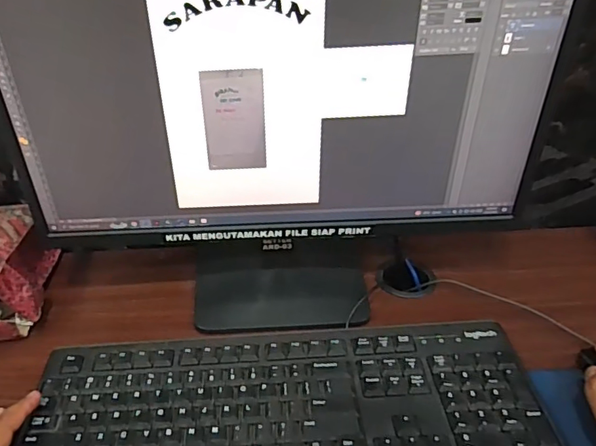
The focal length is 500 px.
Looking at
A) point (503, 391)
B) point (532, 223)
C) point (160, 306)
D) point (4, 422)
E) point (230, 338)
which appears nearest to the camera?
point (4, 422)

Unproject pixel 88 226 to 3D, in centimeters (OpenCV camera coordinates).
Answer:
(-22.0, 0.4, 50.3)

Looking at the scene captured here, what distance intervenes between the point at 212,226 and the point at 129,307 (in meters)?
0.144

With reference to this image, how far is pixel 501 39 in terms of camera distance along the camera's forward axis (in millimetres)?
434

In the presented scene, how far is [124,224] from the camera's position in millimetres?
504

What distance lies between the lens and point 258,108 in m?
0.449

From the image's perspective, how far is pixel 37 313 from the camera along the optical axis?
1.664 ft

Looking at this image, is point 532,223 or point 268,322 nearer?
point 268,322

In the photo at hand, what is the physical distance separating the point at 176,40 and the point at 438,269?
1.240 ft

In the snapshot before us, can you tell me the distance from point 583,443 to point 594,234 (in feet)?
1.028

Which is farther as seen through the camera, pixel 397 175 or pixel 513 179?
pixel 397 175

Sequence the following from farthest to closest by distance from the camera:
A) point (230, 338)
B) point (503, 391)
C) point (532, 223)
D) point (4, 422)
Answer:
point (532, 223) > point (230, 338) > point (503, 391) > point (4, 422)

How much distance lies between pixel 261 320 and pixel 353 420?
15.2cm

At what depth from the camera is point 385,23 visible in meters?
0.419

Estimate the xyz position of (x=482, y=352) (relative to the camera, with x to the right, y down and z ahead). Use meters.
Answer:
(0.167, 0.119, 0.470)

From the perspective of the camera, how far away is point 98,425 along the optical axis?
407mm

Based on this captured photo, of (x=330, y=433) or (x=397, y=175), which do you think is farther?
(x=397, y=175)

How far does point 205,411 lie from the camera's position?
41.8 centimetres

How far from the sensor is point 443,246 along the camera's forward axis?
598 millimetres

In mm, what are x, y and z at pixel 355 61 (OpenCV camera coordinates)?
(47, -137, 433)

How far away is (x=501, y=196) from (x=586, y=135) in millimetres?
183

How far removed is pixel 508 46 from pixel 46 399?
0.503 meters

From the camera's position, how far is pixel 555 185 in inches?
25.67
